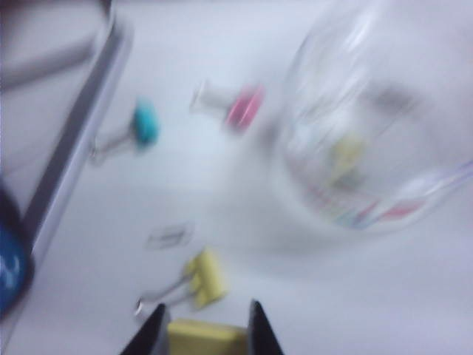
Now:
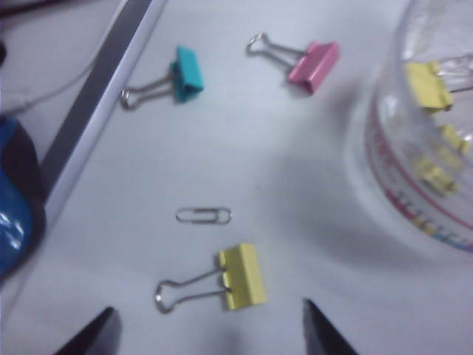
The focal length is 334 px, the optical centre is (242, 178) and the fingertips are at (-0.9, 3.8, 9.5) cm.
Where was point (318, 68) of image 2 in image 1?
[246, 113]
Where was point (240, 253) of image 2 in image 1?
[205, 256]
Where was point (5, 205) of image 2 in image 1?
[2, 249]
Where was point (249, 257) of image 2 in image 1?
[212, 259]
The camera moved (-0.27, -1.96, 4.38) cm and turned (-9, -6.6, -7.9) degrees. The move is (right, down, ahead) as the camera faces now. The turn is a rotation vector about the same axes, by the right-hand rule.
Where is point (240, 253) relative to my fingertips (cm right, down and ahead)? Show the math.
In image 1: (205, 256)
Lens distortion: small
Without the rotation = (205, 256) rotated by (9, 6.6, 7.9) degrees = (237, 199)
Disparity in y = 199 - 253 = -54 px
Pixels from centre = 199 - 178 = 21 px
Depth = (focal length × move down - pixels from centre × move ahead) / disparity = (334 × (-1.96) - 21 × 4.38) / (-54) = (-654.64 - 91.98) / (-54) = -746.62 / (-54) = 13.8 cm
Right of the camera = (x - centre x) × depth / focal length = (240 - 242) × 13.8 / 334 = -0.1 cm
Down from the camera = (y - centre y) × depth / focal length = (253 - 178) × 13.8 / 334 = 3.1 cm
From the fingertips = (right, down, depth) - fingertips = (-0.1, 3.1, 13.8) - (-0.9, 3.8, 9.5) = (0.8, -0.7, 4.3) cm
If I closed now, would that point be between the fingertips? no
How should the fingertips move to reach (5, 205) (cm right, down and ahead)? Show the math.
In image 1: (2, 249)
Lens distortion: small
Without the rotation = (2, 249) rotated by (9, 6.6, 7.9) degrees = (55, 164)
Disparity in x = 55 - 5 = 50 px
Pixels from centre = 55 - 242 = -187 px
Depth = (focal length × move right - pixels from centre × move ahead) / disparity = (334 × (-0.27) - (-187) × 4.38) / 50 = (-90.18 - (-819.06)) / 50 = 728.88 / 50 = 14.6 cm
Right of the camera = (x - centre x) × depth / focal length = (5 - 242) × 14.6 / 334 = -10.4 cm
Down from the camera = (y - centre y) × depth / focal length = (205 - 178) × 14.6 / 334 = 1.2 cm
From the fingertips = (right, down, depth) - fingertips = (-10.4, 1.2, 14.6) - (-0.9, 3.8, 9.5) = (-9.5, -2.6, 5.1) cm
If I closed now, would that point be between the fingertips? no
